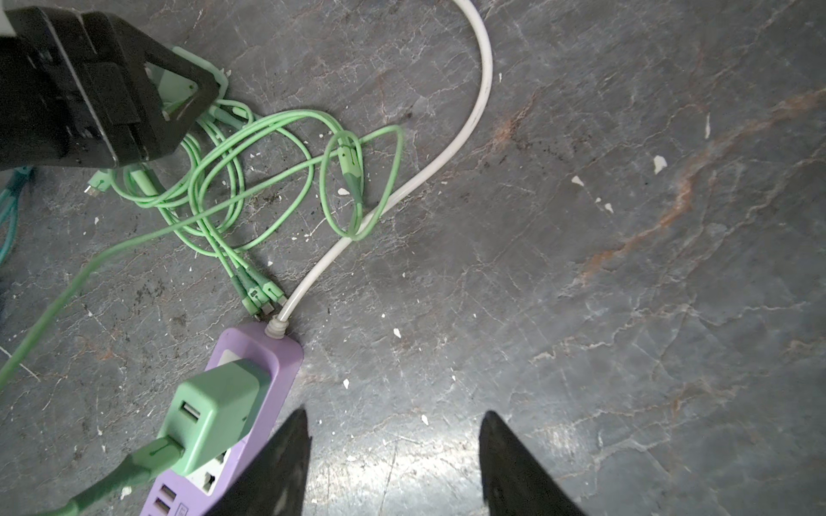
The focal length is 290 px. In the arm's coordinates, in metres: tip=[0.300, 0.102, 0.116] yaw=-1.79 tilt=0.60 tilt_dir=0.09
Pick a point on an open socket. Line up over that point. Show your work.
Open socket: at (207, 482)
Spot straight below the gripper: (424, 353)
Error right in the picture ≈ -0.142 m
Error up in the picture ≈ -0.079 m
Picture right, in the arm's axes = (cos(yaw), sin(yaw)) = (cos(-1.79), sin(-1.79)) = (-0.217, -0.976)
Picture up, in the arm's axes = (-sin(yaw), cos(yaw)) = (0.976, -0.217)
Move = error right * picture right + error up * picture up = -0.142 * (-0.217, -0.976) + (-0.079) * (0.976, -0.217) = (-0.046, 0.156) m
New position = tip + move = (0.300, 0.102) + (-0.046, 0.156) = (0.254, 0.258) m
Distance to move = sqrt((-0.046)^2 + 0.156^2) = 0.163 m
Lined up before moving (within 0.02 m)? 0.163 >= 0.02, so no
